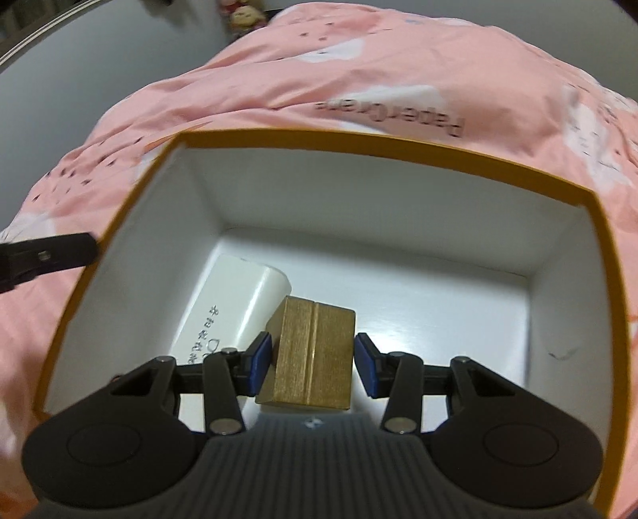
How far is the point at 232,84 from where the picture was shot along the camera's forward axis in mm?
336

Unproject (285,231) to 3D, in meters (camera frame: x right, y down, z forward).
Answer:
(-0.025, -0.032, 0.255)

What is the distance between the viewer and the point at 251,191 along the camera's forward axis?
0.222 m

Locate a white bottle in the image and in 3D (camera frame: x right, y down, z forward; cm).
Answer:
[235, 307], at (-5.7, 2.9, 21.3)

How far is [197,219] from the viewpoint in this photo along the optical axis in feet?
0.787

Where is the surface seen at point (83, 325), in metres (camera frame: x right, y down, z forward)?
(-0.144, 0.036, 0.142)

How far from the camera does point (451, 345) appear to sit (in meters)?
0.202

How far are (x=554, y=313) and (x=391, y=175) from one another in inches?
5.79

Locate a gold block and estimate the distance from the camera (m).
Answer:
(314, 355), 0.135 m

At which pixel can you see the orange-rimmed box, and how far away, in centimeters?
(358, 146), 16.2 centimeters

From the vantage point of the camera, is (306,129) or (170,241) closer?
(306,129)

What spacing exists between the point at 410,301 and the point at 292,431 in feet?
0.610

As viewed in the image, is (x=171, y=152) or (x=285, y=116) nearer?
(x=171, y=152)

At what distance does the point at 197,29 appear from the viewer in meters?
1.180

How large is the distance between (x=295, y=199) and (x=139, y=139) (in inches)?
11.02

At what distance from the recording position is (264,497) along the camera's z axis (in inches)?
1.42

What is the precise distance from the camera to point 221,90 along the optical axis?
0.332 metres

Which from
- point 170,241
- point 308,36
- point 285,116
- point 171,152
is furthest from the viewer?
point 308,36

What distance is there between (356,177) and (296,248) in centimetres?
9.3

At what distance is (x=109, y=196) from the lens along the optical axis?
27.0 centimetres
